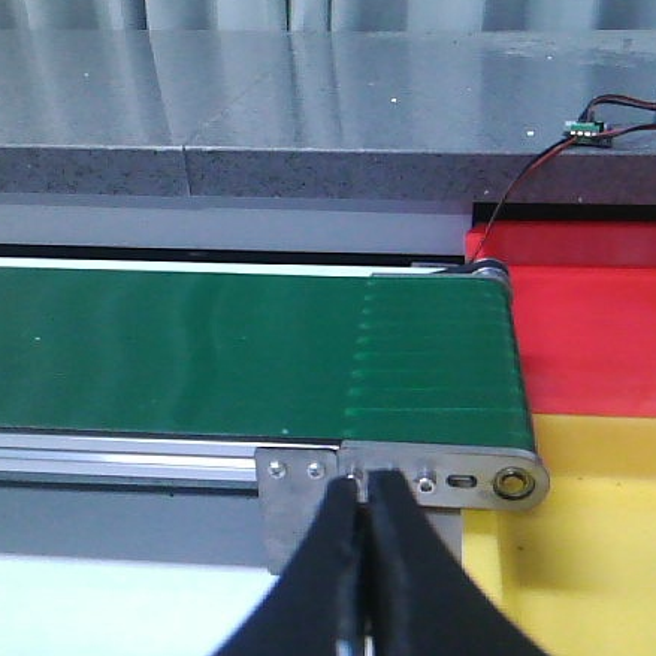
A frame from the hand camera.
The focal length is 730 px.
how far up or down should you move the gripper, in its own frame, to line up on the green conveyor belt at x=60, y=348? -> 6.2 centimetres down
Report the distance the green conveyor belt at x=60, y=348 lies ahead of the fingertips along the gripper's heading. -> 23.2 centimetres
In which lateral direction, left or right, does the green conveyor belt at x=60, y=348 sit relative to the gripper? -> left
